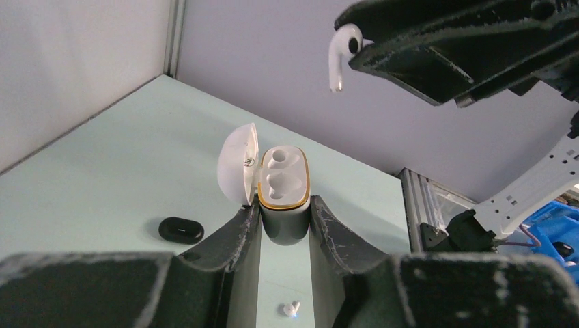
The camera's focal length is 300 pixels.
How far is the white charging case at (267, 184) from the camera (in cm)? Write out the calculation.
Real size ≈ 3.5 cm
Opposite edges: (248, 205), (300, 150)
Size in pixels = √((300 - 248)² + (205 - 150)²) = 76 px
Depth = focal length × real size / size in pixels = 300 × 3.5 / 76 = 13.8 cm
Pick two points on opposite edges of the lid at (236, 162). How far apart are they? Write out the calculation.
Real size ≈ 1.8 cm
Opposite edges: (218, 161), (257, 165)
Size in pixels = √((257 - 218)² + (165 - 161)²) = 39 px
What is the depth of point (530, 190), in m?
0.468
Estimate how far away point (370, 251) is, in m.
0.081
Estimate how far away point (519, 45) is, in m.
0.146
